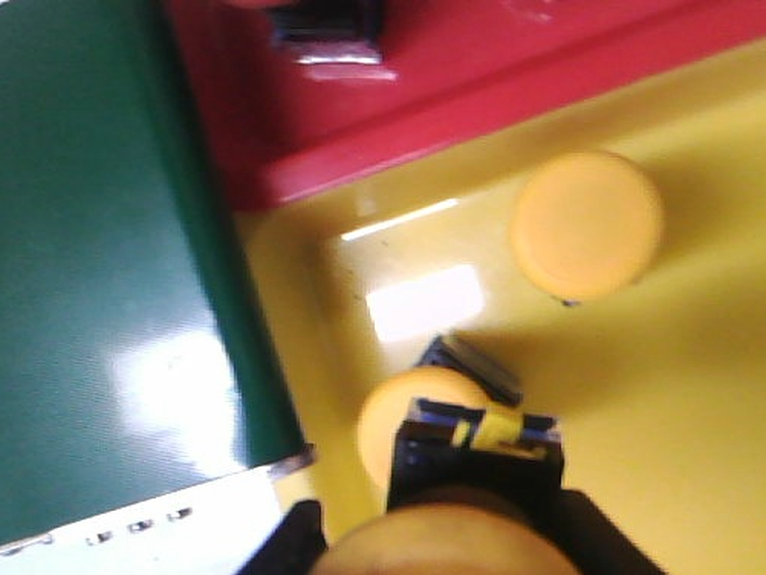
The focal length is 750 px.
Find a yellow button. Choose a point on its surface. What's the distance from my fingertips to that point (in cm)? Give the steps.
Where the fingertips would meet: pixel (446, 554), depth ≈ 11.7 cm
Yellow button: pixel (587, 222), depth ≈ 18.8 cm
Forward = object depth − fingertip depth = 18.8 − 11.7 = 7.1 cm
Right of the fingertips ≈ 3.6 cm
Down from the fingertips ≈ -6.4 cm
Straight-line distance = √(forward² + right² + down²) = √(7.1² + 3.6² + (-6.4)²) = 10.2 cm
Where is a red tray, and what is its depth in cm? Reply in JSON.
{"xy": [473, 68], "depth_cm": 26.1}
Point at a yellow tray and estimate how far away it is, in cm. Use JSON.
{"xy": [737, 396], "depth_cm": 25.7}
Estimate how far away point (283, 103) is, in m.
0.27
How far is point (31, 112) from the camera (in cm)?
21.8
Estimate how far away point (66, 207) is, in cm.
21.9
